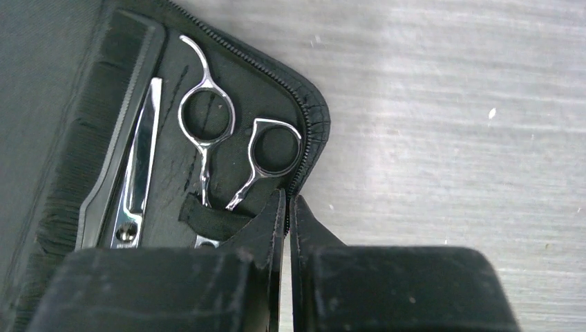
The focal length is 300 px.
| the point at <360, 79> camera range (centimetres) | 13.9 |
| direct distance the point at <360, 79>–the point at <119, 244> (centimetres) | 14.9 |
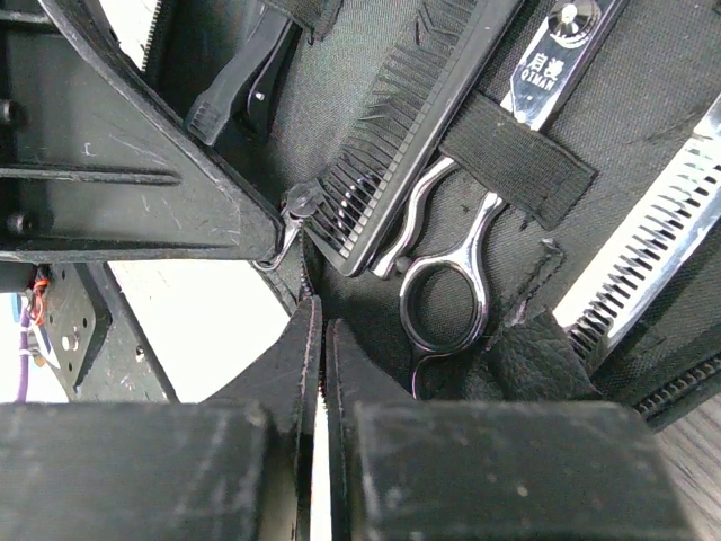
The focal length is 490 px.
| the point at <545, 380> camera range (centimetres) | 10.5 |
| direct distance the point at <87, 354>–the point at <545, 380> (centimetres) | 26.7 |
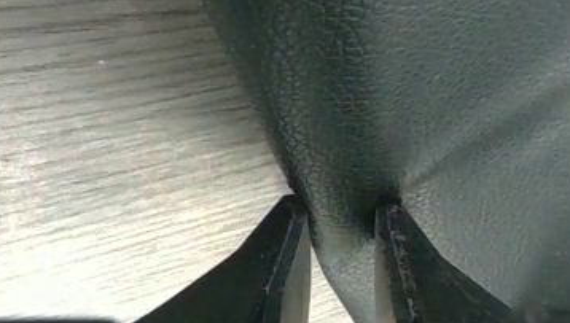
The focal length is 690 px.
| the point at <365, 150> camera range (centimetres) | 13.0 |
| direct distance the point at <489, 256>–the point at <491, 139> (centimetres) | 3.6 |
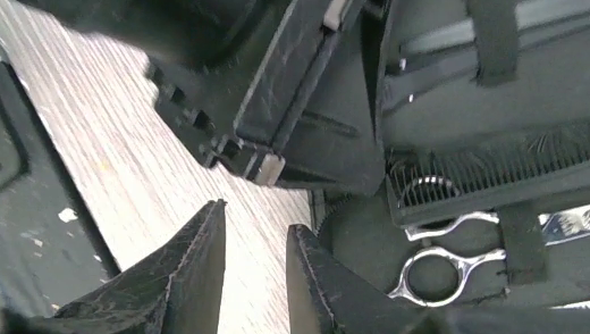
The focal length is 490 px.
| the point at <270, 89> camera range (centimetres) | 12.5 |
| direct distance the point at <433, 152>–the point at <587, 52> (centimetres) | 7.8 |
